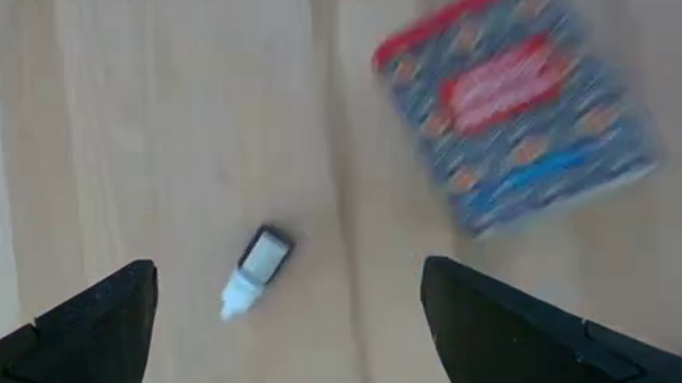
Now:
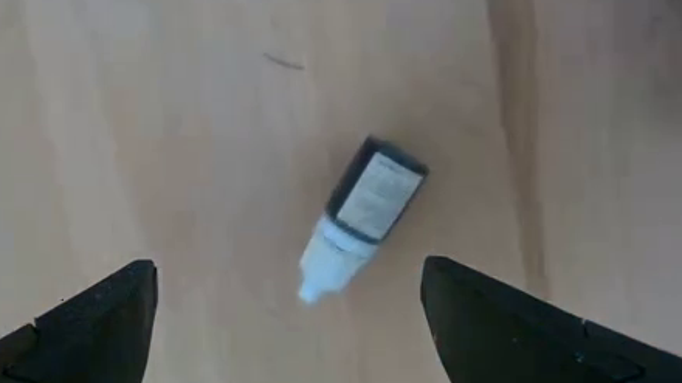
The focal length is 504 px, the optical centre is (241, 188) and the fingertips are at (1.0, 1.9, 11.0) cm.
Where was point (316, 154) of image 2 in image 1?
[236, 230]
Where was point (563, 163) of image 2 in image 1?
[367, 246]
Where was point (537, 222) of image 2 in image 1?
[354, 279]
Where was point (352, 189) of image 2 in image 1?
[250, 252]
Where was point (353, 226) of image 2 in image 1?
[251, 274]
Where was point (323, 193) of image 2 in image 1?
[237, 253]
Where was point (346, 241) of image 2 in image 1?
[247, 283]
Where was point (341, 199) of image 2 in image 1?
[245, 257]
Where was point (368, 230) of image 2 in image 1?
[259, 276]
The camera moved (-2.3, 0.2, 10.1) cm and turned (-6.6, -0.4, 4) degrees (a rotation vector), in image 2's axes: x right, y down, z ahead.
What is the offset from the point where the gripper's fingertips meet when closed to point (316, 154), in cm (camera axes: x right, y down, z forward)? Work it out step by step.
Same point in image 1: (236, 230)
Lens distortion: small
With the camera's turn undone = (236, 230) rotated by (6.6, 0.4, -4) degrees = (240, 172)
Disparity in x = 240 − 316 = -76 px
Pixels from centre = 240 − 241 = -1 px
Depth = (focal length × move right − pixels from centre × move ahead) ÷ disparity = (504 × (-2.3) − (-1) × 10.1) ÷ (-76) = (-1159.2 − (-10.1)) ÷ (-76) = -1149.1 ÷ (-76) = 15.1 cm
Right of the camera = (x − centre x) × depth ÷ focal length = (316 − 241) × 15.1 ÷ 504 = 2.2 cm
Down from the camera = (y − centre y) × depth ÷ focal length = (154 − 188) × 15.1 ÷ 504 = -1.0 cm
Offset = (right, down, depth) − fingertips = (2.2, -1.0, 15.1) − (1.0, 1.9, 11.0) = (1.2, -2.9, 4.1) cm
Would closing now pinch that exact spot? no
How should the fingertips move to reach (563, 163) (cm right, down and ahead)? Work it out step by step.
Same point in image 1: (367, 246)
Lens distortion: small
With the camera's turn undone = (367, 246) rotated by (6.6, 0.4, -4) degrees = (372, 179)
Disparity in x = 372 − 563 = -191 px
Pixels from centre = 372 − 241 = 131 px
Depth = (focal length × move right − pixels from centre × move ahead) ÷ disparity = (504 × (-2.3) − 131 × 10.1) ÷ (-191) = (-1159.2 − 1323.1) ÷ (-191) = -2482.3 ÷ (-191) = 13.0 cm
Right of the camera = (x − centre x) × depth ÷ focal length = (563 − 241) × 13.0 ÷ 504 = 8.3 cm
Down from the camera = (y − centre y) × depth ÷ focal length = (163 − 188) × 13.0 ÷ 504 = -0.6 cm
Offset = (right, down, depth) − fingertips = (8.3, -0.6, 13.0) − (1.0, 1.9, 11.0) = (7.3, -2.5, 2.0) cm
Would closing now pinch that exact spot? no
